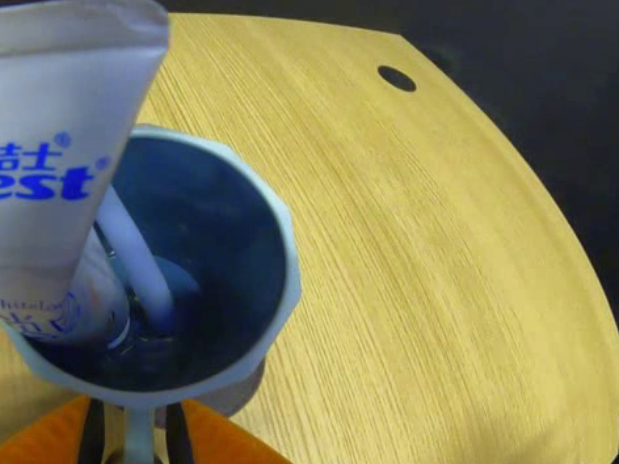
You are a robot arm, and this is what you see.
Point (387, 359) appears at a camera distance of 30 cm.
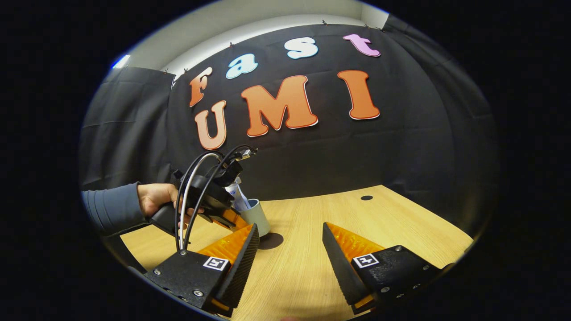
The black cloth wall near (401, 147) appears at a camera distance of 50 cm.
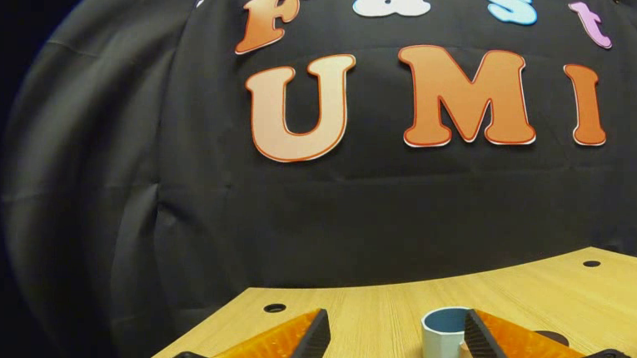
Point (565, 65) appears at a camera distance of 51 cm.
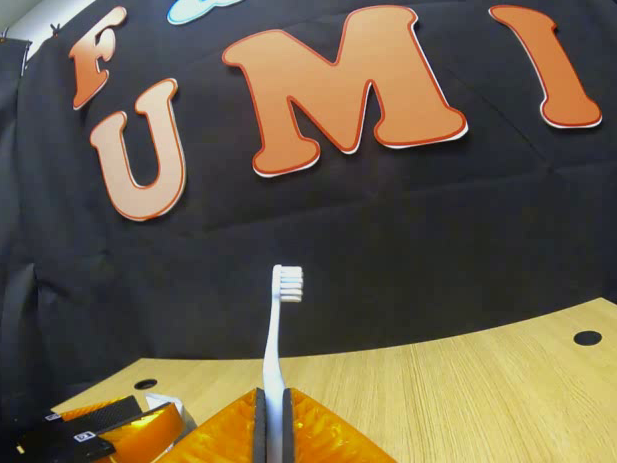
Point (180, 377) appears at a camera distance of 58 cm.
